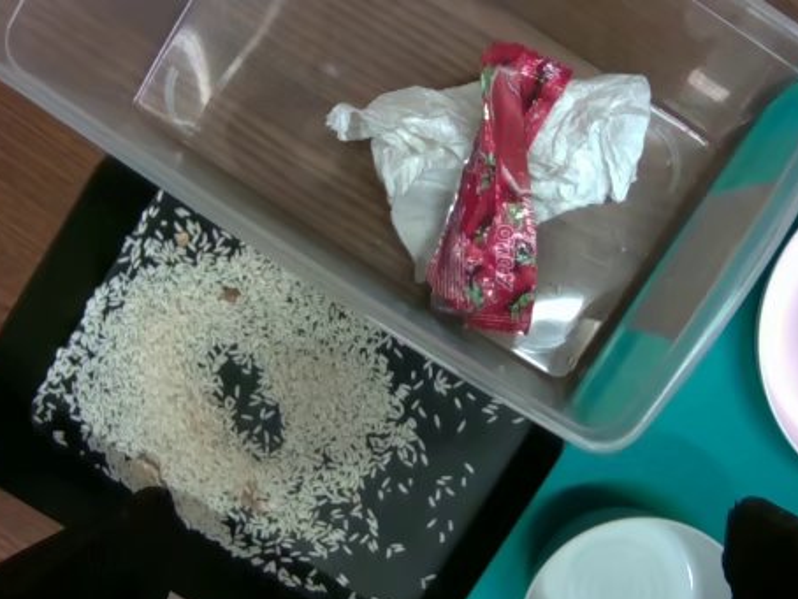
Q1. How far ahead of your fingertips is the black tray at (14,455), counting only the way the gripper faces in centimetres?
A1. about 17.6 cm

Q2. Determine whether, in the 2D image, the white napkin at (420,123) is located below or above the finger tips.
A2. above

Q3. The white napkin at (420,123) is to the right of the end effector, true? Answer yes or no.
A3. no

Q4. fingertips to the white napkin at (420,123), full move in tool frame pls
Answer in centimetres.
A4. 1.6 cm to the left, 3.7 cm up, 20.2 cm forward

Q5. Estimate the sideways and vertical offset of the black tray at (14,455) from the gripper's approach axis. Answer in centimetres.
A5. 24.5 cm to the left, 13.4 cm down

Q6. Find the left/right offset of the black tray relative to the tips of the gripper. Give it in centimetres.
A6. 24.5 cm to the left

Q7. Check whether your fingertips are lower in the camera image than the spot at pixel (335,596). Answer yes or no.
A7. no

